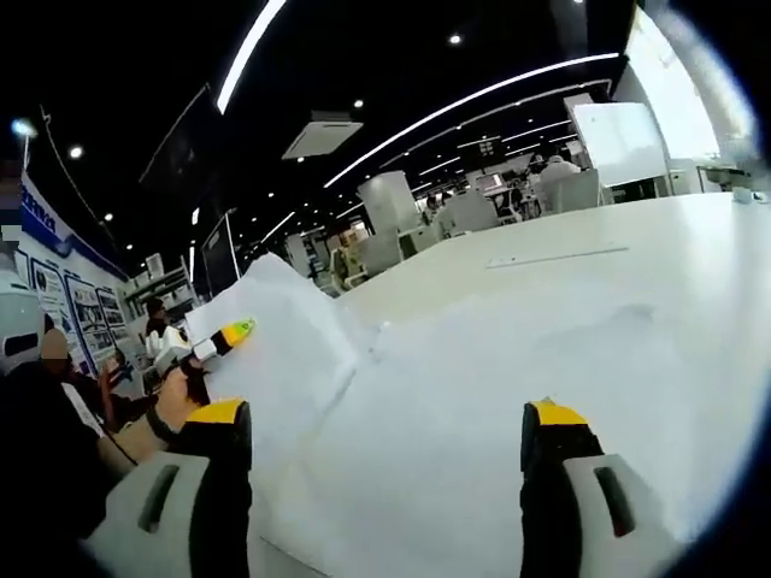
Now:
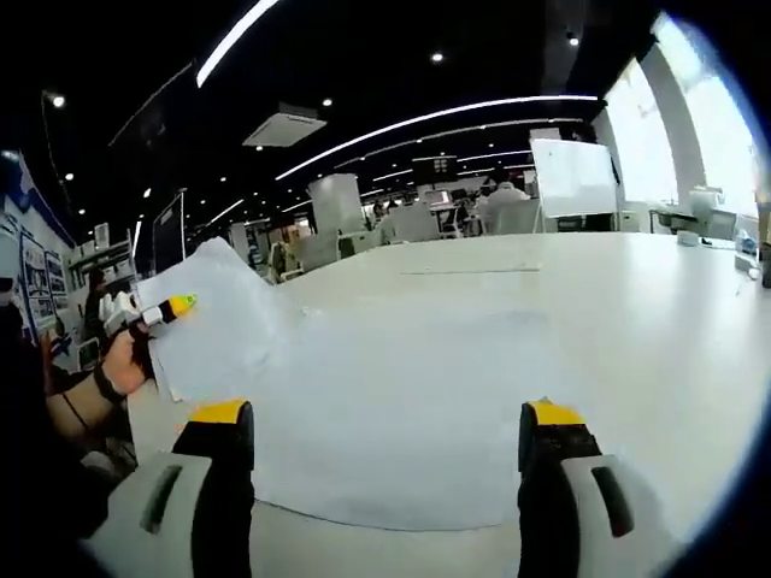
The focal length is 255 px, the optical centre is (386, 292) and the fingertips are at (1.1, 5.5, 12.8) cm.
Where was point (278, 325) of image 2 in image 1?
[348, 346]
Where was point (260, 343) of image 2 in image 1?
[329, 368]
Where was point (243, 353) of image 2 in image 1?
[311, 381]
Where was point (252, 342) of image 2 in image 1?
[320, 368]
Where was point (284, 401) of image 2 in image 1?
[359, 432]
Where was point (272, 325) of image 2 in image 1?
[341, 346]
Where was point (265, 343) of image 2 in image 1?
[335, 368]
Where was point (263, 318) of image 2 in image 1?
[329, 339]
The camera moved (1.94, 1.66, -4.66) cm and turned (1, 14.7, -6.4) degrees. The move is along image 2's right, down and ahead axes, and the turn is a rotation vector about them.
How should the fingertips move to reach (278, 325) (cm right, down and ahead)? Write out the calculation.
Same point in image 1: (348, 346)
Lens distortion: small
With the camera's turn undone = (348, 346) rotated by (-1, -14.7, 6.4) degrees = (270, 346)
Disparity in y = 346 − 325 = 21 px
Pixels from centre = 346 − 292 = 54 px
Depth = (focal length × move down − pixels from centre × move ahead) / disparity = (255 × 1.66 − 54 × (-4.66)) / 21 = (423.3 − (-251.64)) / 21 = 674.94 / 21 = 32.1 cm
Right of the camera ≈ -14.5 cm
Down from the camera ≈ 4.5 cm
From the fingertips = (right, down, depth) − fingertips = (-14.5, 4.5, 32.1) − (1.1, 5.5, 12.8) = (-15.6, -1.0, 19.3) cm
Between the fingers? no
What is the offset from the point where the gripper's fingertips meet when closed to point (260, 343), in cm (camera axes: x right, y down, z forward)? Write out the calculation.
Same point in image 1: (329, 368)
Lens distortion: too large to triangulate
Estimated depth ≈ 30.2 cm
Right of the camera ≈ -16.5 cm
Down from the camera ≈ 6.7 cm
From the fingertips = (right, down, depth) − fingertips = (-16.5, 6.7, 30.2) − (1.1, 5.5, 12.8) = (-17.6, 1.2, 17.4) cm
Between the fingers? no
